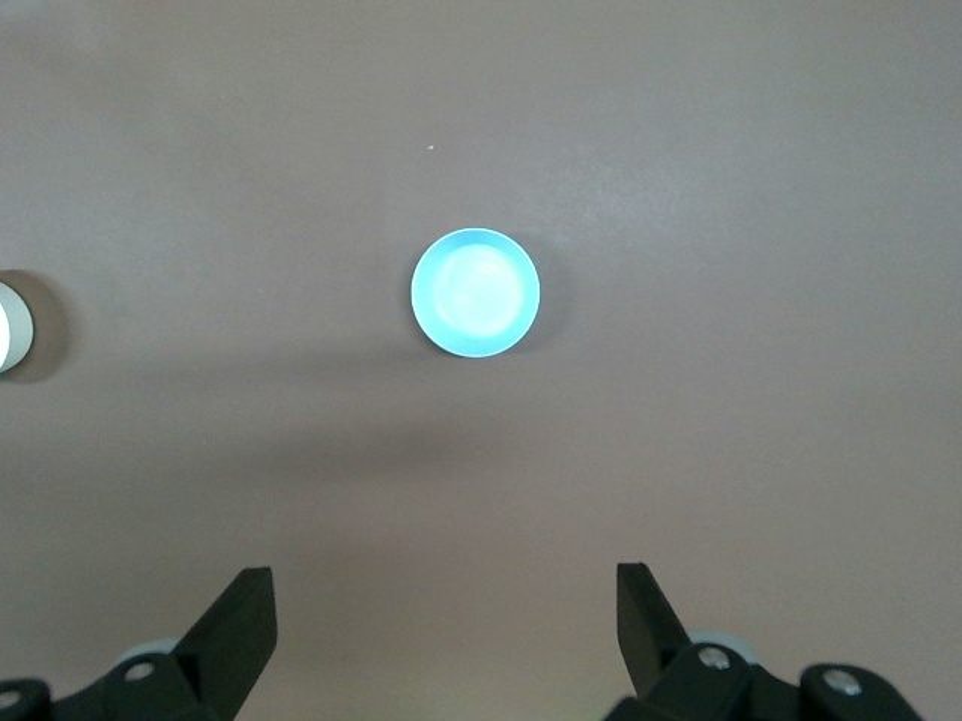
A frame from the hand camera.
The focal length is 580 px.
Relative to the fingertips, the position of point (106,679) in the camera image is lower.
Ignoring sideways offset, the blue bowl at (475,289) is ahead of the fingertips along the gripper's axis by 42.5 centimetres.
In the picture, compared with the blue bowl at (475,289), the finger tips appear lower.
